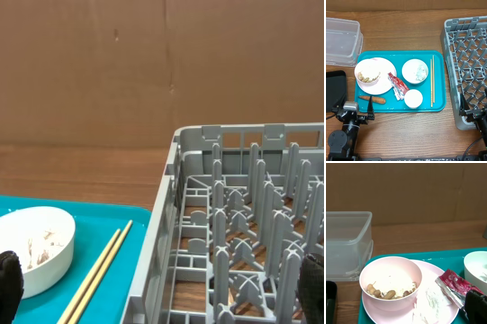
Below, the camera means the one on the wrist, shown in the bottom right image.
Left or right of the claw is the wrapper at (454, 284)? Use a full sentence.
To bring the tool in line with the wrapper at (454, 284), nudge it right.
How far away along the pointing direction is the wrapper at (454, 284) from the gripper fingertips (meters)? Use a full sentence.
The approach-axis offset between the TCP and the wrapper at (454, 284) is 0.128 meters.
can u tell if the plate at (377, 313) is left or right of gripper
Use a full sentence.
To center on the plate at (377, 313), the arm must translate left.
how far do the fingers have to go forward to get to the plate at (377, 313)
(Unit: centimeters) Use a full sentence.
The fingertips would draw even with the plate at (377, 313) after a forward move of 10.2 centimeters.
